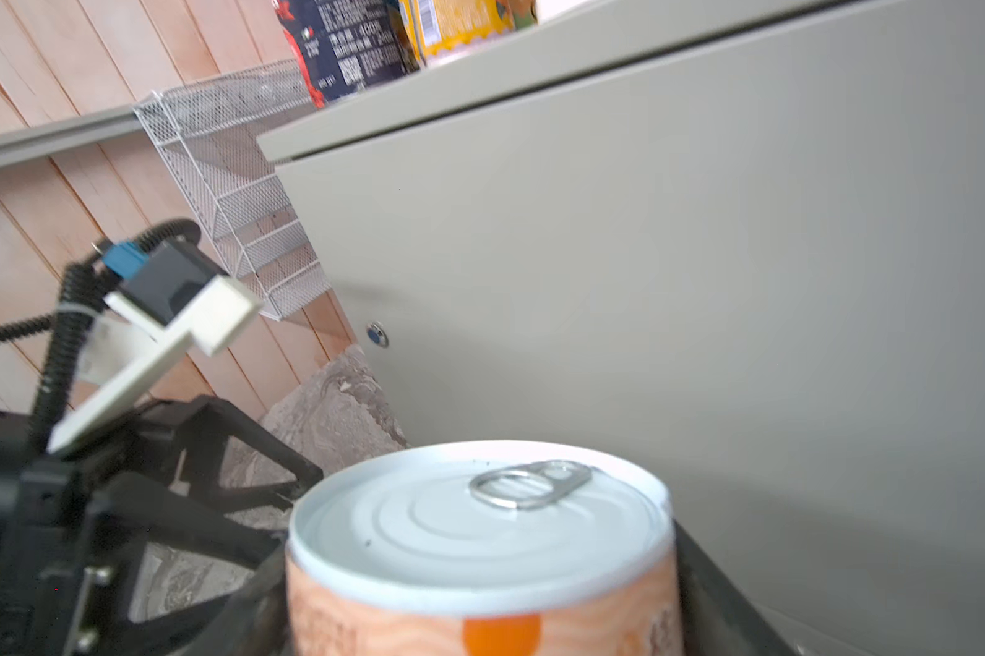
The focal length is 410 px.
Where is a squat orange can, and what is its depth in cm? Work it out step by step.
Position in the image: (479, 558)
Endpoints: (288, 559), (674, 559)
Size in pixels = 674 - 288 = 386 px
Physical size: about 6.1 cm
Depth = focal length * physical size / size in pixels = 410 * 6.1 / 386 = 6.5 cm
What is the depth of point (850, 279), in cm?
14.7
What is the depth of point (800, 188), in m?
0.142
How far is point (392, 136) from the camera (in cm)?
24.5
